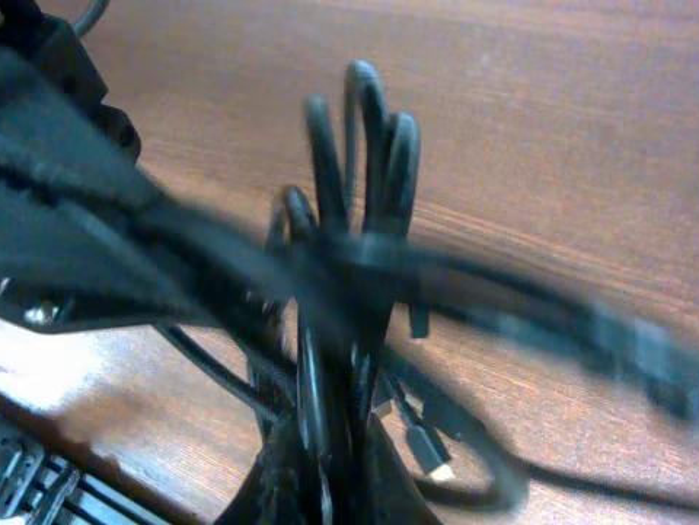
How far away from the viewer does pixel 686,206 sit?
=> 42 centimeters
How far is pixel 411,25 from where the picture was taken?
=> 57 centimeters
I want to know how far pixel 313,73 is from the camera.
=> 57 centimeters
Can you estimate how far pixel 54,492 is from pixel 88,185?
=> 45 centimeters
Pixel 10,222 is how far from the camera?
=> 9 centimeters
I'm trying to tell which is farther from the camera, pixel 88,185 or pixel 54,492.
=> Pixel 54,492
